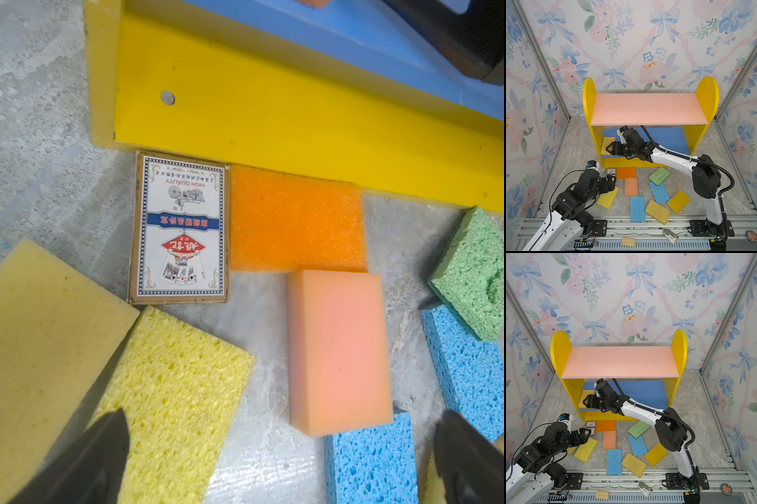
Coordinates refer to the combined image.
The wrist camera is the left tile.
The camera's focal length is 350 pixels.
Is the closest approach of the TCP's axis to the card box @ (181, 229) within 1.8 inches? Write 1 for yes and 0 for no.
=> 0
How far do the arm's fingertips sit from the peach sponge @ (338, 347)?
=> About 6.1 inches.
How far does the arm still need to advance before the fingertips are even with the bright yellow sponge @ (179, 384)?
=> About 3.3 inches.
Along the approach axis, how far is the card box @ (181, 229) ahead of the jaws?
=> About 5.3 inches.
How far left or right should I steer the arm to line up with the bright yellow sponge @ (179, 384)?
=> Left by 2.3 inches.
